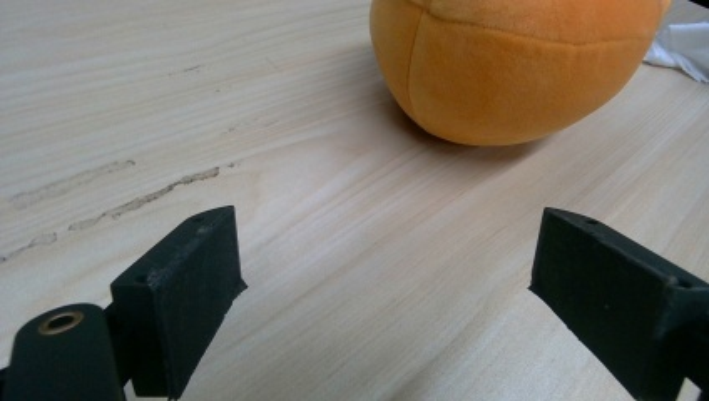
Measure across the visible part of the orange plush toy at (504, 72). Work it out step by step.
Actual size ≈ 10.8 cm
Endpoints: (382, 72), (634, 72)
Size in the image = 634 − 382 = 252 px
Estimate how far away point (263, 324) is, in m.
0.128
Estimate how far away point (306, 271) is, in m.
0.143
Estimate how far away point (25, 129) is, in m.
0.166
